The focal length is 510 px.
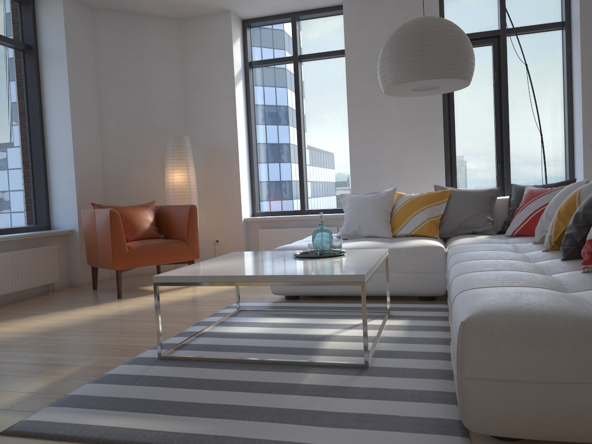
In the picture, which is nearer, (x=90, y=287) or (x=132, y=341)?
(x=132, y=341)

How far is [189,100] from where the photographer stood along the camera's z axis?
6110 mm

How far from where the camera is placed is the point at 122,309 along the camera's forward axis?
403 centimetres

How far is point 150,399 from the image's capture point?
2.10 metres

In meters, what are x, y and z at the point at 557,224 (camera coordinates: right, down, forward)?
(1.49, 0.01, 2.92)

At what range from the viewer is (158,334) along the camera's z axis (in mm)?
2641

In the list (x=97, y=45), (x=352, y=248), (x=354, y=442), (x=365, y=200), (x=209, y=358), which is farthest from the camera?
(x=97, y=45)

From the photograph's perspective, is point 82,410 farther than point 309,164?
No

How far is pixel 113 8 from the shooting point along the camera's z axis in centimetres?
567

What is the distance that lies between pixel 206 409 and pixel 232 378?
334 mm

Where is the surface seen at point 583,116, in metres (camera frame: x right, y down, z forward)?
(2.80, -1.03, 4.99)

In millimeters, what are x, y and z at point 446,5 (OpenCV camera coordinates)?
(1670, -2411, 5709)

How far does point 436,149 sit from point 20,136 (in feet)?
14.0

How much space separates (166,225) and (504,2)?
425 centimetres

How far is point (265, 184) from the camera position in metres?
6.40

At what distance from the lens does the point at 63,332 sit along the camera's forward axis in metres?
3.37

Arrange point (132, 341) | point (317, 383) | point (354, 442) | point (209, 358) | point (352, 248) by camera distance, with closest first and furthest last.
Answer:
point (354, 442) < point (317, 383) < point (209, 358) < point (132, 341) < point (352, 248)

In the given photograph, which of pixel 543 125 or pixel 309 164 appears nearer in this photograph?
pixel 543 125

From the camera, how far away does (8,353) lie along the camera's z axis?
2.94 metres

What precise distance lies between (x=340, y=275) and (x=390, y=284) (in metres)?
1.49

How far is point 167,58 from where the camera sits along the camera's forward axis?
19.7 ft

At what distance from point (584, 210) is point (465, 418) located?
1.49 metres

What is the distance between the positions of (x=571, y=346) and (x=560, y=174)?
4584 mm
